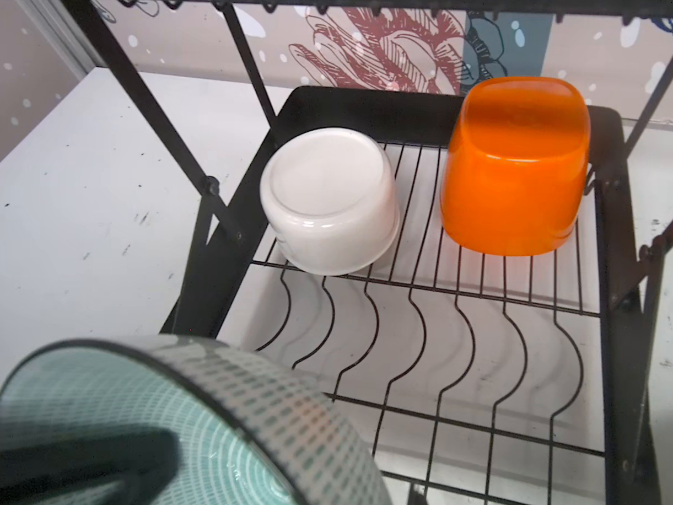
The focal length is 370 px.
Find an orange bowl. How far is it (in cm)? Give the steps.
Pixel: (516, 171)
Edges: (448, 155), (585, 175)
Apparent span = √((585 - 448)² + (175 - 155)²) = 138 px
True span ≈ 9.2 cm
Distance = focal length × true span / apparent span = 370 × 9.2 / 138 = 24.7 cm
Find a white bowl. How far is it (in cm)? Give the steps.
Pixel: (328, 189)
Edges: (304, 133), (360, 268)
Apparent span = √((360 - 304)² + (268 - 133)²) = 146 px
True span ≈ 11.0 cm
Distance = focal length × true span / apparent span = 370 × 11.0 / 146 = 27.9 cm
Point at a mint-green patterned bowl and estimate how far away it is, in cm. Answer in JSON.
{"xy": [288, 467], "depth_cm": 5.9}
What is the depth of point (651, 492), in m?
0.176
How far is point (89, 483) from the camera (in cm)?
9.8
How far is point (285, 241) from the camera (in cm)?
27.1
